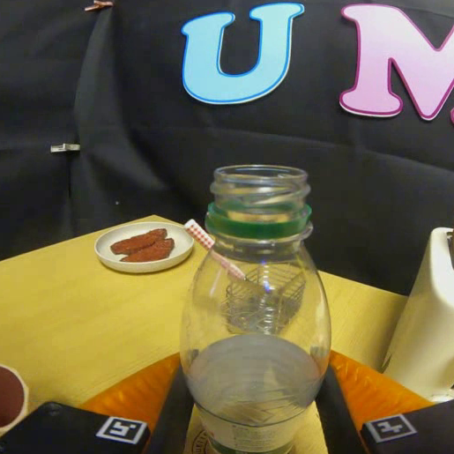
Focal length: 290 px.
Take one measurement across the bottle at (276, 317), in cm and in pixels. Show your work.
Actual size: about 5.3 cm
Edge pixels: (183, 317), (329, 317)
Size in the image = 329 - 183 = 146 px
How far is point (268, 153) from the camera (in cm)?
55.2
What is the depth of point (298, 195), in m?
0.088
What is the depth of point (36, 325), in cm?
30.3
